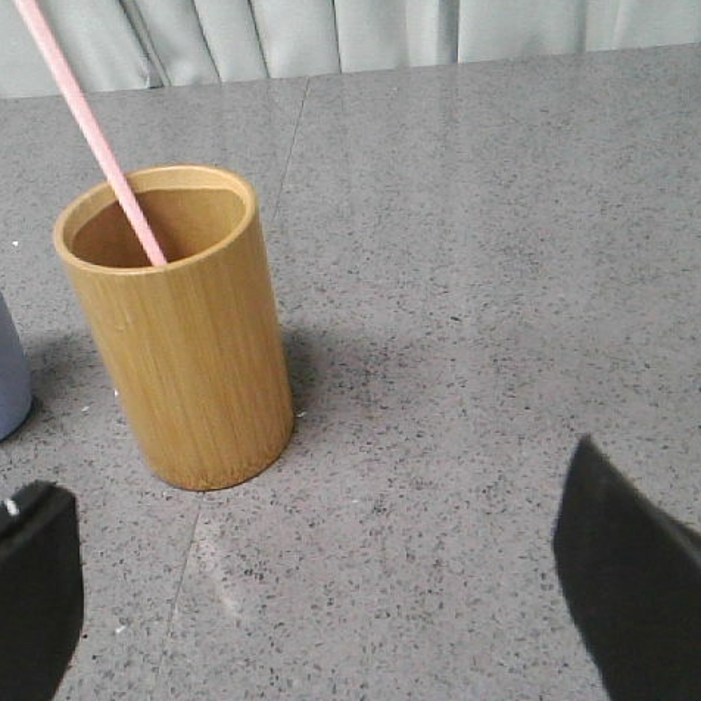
**Which way should I jog the tool to line it up with the tan bamboo cylinder, left or right?**
To grasp the tan bamboo cylinder, the jaws have to slide left.

**Give the horizontal offset in the image from the fingertips to the pale pink chopstick. (in cm)**
The horizontal offset in the image from the tool tip to the pale pink chopstick is 9.5 cm to the left.

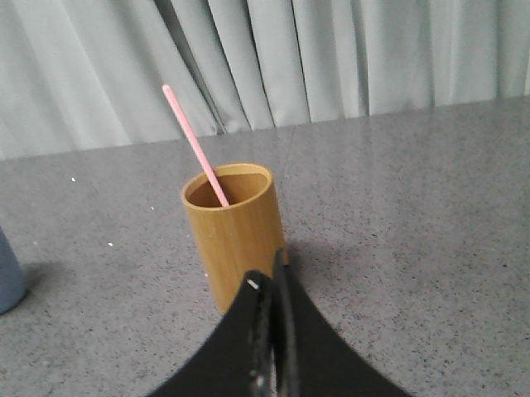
**Which way should I jog the tool to line it up with the pale pink chopstick, left or right?**
To grasp the pale pink chopstick, the jaws have to slide left.

